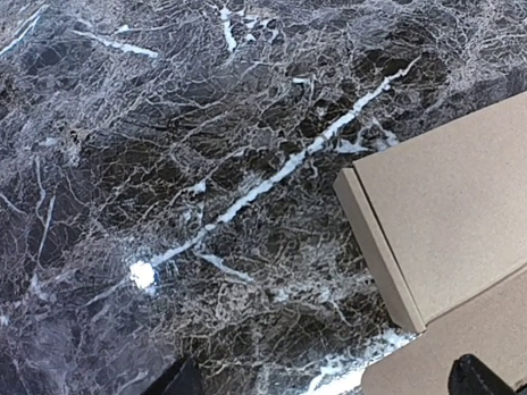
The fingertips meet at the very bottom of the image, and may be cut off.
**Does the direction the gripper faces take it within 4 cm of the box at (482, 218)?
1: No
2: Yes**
1

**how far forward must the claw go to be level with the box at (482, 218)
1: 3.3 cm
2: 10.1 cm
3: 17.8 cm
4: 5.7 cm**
2

